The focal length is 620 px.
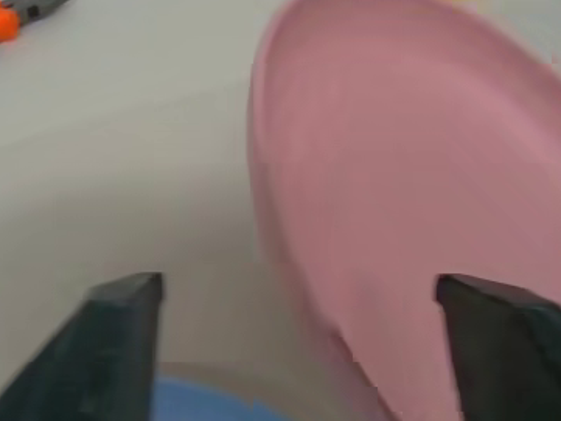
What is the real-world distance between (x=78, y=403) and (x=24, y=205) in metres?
0.268

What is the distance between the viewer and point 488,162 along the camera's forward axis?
239mm

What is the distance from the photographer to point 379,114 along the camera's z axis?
8.44 inches

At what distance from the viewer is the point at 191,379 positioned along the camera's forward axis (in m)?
0.254

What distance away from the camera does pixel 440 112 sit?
0.237 m

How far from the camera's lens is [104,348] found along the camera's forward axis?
0.073 metres

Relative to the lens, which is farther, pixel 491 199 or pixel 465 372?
pixel 491 199

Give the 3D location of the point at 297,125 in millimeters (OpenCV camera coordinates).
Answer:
(5, -25, 182)

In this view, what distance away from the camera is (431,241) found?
202 millimetres

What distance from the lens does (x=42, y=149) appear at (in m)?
0.343

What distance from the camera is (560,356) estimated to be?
7.5 centimetres

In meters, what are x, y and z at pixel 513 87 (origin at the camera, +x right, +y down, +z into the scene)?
(0.095, -0.050, 0.257)

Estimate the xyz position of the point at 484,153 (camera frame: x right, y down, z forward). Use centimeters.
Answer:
(7.8, -2.2, 24.1)

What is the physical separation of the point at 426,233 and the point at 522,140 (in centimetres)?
7.9

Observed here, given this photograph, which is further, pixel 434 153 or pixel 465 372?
pixel 434 153

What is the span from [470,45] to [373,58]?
0.049 metres

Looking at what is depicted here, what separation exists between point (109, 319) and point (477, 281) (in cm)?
6.0

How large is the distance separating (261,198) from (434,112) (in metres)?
0.123

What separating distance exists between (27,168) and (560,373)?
1.030ft

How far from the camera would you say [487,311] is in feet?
0.298
